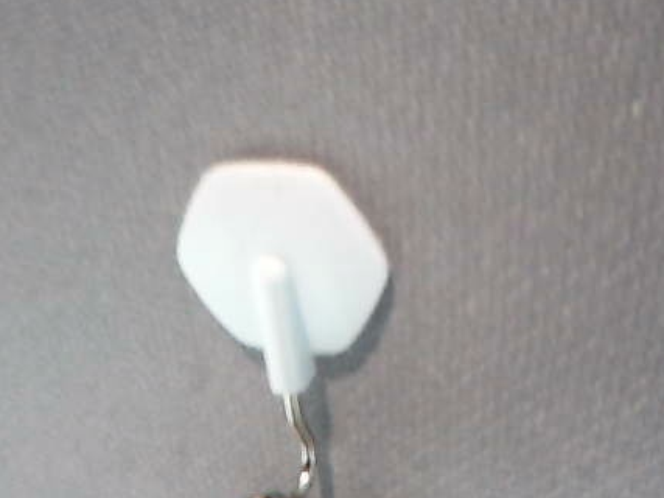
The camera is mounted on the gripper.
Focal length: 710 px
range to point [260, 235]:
10.0 centimeters
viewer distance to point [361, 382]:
11.2 centimeters
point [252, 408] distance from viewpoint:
11.6 centimeters
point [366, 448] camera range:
11.5 centimeters
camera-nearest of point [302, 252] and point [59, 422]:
Point [302, 252]
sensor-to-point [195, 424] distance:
12.1 centimeters
